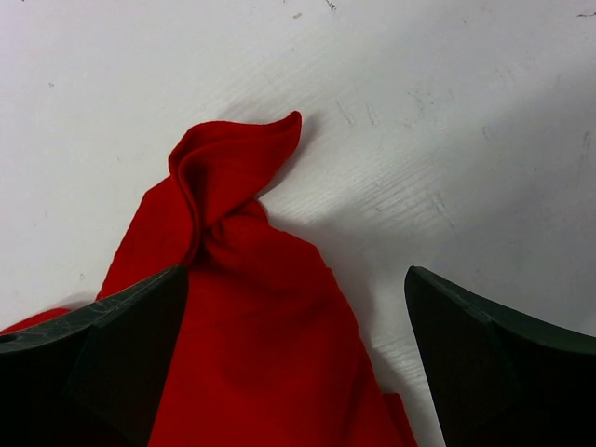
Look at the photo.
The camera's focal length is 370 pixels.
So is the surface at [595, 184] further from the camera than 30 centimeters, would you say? no
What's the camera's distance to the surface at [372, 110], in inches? 6.6 inches, roughly.
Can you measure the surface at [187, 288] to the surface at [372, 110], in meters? About 0.114 meters apart.
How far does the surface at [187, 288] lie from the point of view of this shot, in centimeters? 15.2 centimeters.
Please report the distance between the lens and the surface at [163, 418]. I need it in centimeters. Approximately 20.7 centimeters.
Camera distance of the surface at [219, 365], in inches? Its depth is about 7.2 inches.
